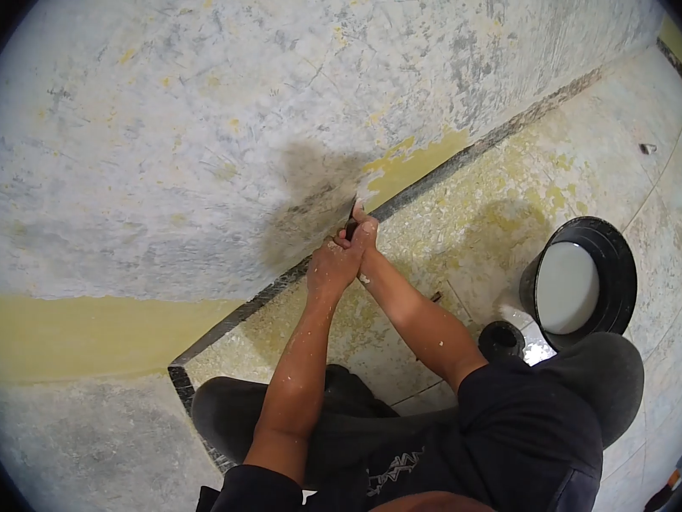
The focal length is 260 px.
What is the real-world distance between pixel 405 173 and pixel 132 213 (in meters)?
0.461

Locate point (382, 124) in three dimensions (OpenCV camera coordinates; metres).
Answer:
(0.056, -0.181, 0.324)

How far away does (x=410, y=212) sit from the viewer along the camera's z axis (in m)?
0.632

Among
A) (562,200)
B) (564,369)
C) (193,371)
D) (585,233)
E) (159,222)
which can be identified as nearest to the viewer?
(564,369)

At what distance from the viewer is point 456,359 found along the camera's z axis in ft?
1.122

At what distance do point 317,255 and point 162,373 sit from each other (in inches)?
36.29

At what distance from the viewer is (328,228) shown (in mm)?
538

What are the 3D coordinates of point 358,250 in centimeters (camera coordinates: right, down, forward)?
(2.8, -0.8, 42.2)

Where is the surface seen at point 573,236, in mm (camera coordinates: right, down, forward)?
(420, -36, 332)

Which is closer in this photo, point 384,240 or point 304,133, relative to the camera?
point 304,133

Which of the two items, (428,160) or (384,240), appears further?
(384,240)

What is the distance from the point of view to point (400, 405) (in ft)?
1.952

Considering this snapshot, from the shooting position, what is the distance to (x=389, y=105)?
293mm

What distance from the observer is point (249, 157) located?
0.882ft

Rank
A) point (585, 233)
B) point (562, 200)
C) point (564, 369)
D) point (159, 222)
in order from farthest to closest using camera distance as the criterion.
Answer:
1. point (562, 200)
2. point (585, 233)
3. point (159, 222)
4. point (564, 369)

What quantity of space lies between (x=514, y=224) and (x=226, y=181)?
0.609m

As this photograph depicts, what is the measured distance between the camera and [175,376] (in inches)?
33.77

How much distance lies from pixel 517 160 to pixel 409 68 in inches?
18.83

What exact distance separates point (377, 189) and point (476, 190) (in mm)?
282

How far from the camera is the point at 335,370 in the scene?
2.120ft

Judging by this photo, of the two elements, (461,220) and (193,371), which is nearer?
(461,220)

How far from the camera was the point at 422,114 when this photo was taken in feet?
1.100

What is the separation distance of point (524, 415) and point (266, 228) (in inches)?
16.98
